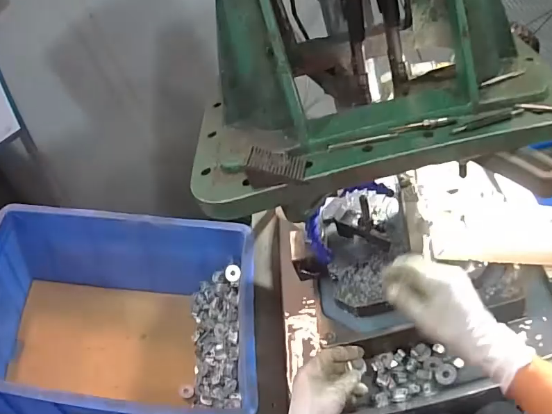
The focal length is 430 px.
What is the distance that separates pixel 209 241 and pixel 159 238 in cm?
9.5

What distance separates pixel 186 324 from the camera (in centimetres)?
83.2

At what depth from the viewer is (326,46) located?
533mm

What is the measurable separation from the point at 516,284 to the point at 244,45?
0.46 m

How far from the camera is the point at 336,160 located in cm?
35.8

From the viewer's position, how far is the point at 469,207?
0.59 meters

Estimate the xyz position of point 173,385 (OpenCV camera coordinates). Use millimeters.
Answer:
(-208, 327, 748)

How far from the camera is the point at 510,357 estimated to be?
0.36 meters

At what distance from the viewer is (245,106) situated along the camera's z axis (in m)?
0.40

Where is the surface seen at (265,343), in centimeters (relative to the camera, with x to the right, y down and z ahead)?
(-2.0, 19.9, 61.1)

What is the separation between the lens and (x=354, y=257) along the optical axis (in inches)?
23.55

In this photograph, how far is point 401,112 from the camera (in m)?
0.36

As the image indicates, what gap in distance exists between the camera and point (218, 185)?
38.8 centimetres

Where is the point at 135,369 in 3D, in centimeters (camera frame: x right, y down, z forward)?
(-28.6, 29.9, 75.6)
